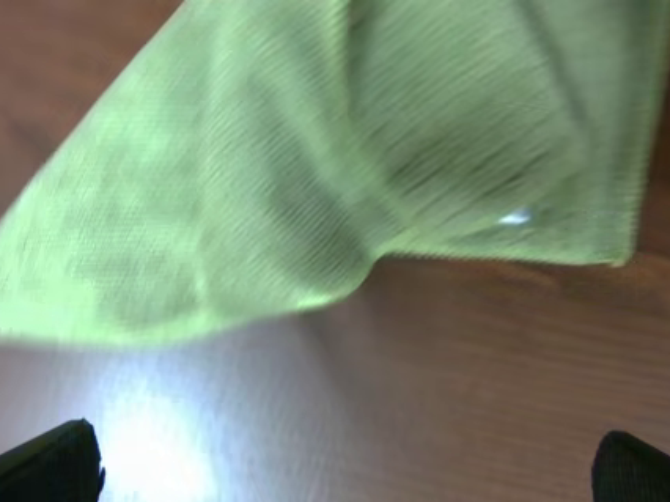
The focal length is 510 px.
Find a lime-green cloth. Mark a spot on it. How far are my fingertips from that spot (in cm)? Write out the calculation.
Where the fingertips would meet: pixel (341, 468), depth ≈ 9.5 cm
Lime-green cloth: pixel (321, 134), depth ≈ 15.9 cm
Forward = object depth - fingertip depth = 15.9 - 9.5 = 6.4 cm
Right of the fingertips ≈ -0.6 cm
Down from the fingertips ≈ -8.1 cm
Total distance = √(forward² + right² + down²) = √(6.4² + (-0.6)² + (-8.1)²) = 10.3 cm
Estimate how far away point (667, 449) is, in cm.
19.0
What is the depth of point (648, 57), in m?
0.18
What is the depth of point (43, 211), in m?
0.17
